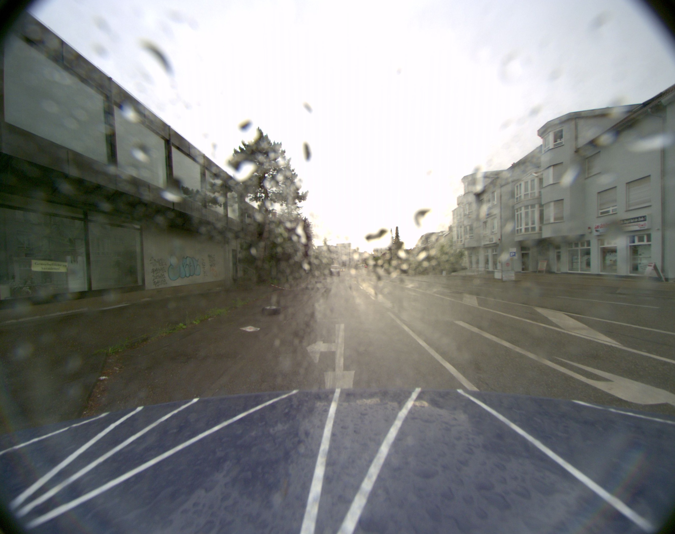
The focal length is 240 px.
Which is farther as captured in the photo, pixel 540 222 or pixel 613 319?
pixel 540 222

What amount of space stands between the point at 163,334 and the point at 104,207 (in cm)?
510

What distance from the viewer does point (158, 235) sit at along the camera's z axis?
10867mm

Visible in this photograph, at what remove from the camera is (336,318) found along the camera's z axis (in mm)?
7777

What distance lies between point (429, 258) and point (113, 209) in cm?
4856

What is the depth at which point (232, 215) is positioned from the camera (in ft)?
57.3

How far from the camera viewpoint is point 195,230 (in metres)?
12.2

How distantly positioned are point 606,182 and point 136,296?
90.9 ft

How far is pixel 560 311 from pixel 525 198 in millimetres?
18305

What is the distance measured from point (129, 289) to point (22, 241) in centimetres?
396

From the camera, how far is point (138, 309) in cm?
856

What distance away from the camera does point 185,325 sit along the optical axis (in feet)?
20.6

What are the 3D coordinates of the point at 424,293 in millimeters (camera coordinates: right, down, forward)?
(4804, 1350, 13322)

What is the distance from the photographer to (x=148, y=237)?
405 inches

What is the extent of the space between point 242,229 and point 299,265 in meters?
15.4

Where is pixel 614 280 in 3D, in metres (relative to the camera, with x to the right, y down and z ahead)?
(17.19, 0.70, 14.75)

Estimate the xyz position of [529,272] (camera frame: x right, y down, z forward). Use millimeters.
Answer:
(18621, 296, 23100)

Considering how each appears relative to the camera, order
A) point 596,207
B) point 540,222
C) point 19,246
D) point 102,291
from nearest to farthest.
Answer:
point 19,246
point 102,291
point 596,207
point 540,222

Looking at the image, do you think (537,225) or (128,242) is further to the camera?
(537,225)

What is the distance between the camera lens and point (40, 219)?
758 cm

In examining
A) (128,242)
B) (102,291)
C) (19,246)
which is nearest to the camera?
(19,246)

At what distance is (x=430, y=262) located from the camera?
47.9 metres
